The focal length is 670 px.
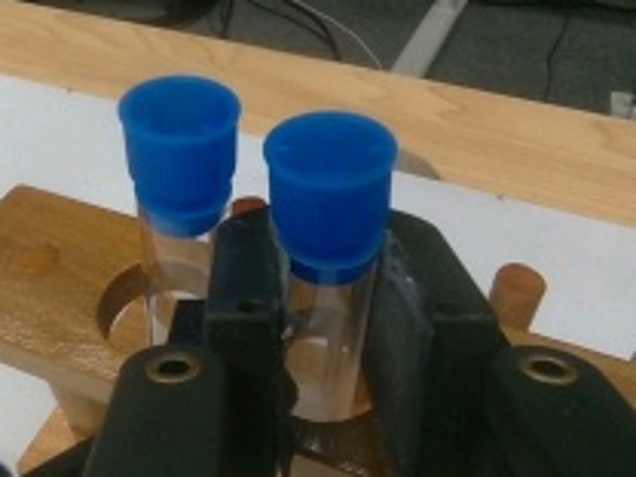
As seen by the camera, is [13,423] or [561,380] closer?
[561,380]

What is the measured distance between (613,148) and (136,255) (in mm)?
258

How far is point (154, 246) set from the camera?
0.09 metres

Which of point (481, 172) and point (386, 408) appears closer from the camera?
point (386, 408)

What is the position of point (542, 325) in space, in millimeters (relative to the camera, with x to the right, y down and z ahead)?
(71, 28, 219)

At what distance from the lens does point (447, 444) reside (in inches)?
3.10

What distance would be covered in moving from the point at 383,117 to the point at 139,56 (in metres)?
0.14

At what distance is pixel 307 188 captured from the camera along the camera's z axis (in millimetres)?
66

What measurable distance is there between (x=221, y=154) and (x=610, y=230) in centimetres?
20.0

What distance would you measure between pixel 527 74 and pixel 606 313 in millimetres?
1311

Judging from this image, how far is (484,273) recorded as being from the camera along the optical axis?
0.764 ft

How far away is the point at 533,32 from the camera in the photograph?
155.5 centimetres

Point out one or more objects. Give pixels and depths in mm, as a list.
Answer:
- blue cap (331, 194): 66 mm
- wooden rack (22, 285): 116 mm

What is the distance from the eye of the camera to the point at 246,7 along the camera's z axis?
1.65 metres

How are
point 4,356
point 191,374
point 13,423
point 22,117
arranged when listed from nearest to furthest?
1. point 191,374
2. point 4,356
3. point 13,423
4. point 22,117

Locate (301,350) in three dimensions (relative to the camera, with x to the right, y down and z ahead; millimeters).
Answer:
(-2, 14, 81)

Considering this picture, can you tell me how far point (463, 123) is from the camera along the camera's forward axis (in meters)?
0.33

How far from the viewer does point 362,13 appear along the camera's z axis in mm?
1623
